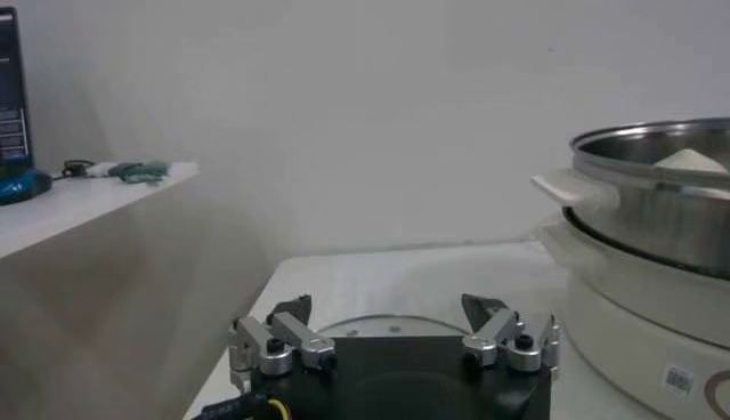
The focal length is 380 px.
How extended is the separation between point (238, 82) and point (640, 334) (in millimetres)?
648

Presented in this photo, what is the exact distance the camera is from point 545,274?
22.22 inches

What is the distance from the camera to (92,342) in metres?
0.832

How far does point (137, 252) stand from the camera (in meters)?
0.758

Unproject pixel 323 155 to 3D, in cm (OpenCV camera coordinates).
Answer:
(-7.5, -10.8, 67.4)

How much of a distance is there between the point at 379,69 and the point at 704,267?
1.650 ft

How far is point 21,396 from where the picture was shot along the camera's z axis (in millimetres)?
888

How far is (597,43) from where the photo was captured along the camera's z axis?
1.913 feet

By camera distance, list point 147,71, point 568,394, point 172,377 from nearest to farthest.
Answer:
point 568,394 → point 147,71 → point 172,377

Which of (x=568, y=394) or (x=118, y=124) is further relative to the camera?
(x=118, y=124)

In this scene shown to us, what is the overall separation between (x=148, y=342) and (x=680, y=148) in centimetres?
99.8

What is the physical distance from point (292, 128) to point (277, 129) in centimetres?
2.7

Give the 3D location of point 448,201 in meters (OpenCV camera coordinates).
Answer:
(0.151, -0.027, 0.680)

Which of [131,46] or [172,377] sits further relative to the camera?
[172,377]

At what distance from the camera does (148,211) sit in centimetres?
73.1

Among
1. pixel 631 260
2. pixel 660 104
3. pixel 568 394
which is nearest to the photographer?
pixel 631 260

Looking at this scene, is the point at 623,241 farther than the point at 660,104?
No

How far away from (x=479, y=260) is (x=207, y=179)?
1.687 feet

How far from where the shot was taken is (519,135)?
636 millimetres

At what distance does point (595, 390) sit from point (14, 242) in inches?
20.79

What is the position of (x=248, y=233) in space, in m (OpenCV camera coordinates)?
(-0.227, 0.033, 0.730)

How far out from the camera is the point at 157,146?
0.692 meters

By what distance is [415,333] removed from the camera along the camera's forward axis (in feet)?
1.502
